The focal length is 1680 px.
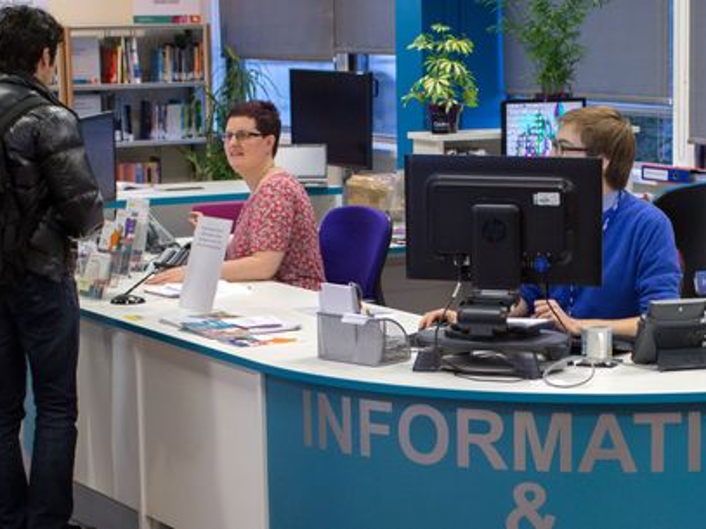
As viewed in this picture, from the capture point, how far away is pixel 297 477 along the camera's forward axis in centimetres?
385

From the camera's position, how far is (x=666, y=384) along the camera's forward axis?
11.4 ft

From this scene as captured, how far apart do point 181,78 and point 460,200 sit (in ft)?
22.4

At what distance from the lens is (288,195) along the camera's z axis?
15.7 ft

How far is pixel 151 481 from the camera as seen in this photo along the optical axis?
4486 mm

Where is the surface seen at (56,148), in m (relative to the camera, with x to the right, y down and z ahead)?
(-0.73, -0.29, 4.10)

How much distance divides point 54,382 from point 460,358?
47.4 inches

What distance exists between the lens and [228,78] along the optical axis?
10.5 m

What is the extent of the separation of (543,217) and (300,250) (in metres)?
1.43

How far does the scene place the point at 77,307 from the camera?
14.2 feet

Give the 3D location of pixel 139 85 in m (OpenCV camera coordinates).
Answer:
(-1.29, -1.08, 10.06)

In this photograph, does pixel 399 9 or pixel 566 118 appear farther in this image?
pixel 399 9

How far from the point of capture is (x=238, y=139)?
16.1ft

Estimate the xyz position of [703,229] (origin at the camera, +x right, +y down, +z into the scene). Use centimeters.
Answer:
(137, -14, 661)

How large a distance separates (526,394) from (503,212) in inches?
16.4

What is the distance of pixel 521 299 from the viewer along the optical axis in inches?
160

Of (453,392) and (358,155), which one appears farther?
(358,155)

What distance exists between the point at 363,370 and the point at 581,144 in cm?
83

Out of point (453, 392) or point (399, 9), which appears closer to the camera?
point (453, 392)

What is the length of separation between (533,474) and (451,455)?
0.18 m

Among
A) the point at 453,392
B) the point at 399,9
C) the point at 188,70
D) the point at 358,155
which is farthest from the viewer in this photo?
the point at 188,70

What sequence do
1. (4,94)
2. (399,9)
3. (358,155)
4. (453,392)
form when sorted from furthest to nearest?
(399,9)
(358,155)
(4,94)
(453,392)

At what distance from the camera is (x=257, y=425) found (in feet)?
12.9
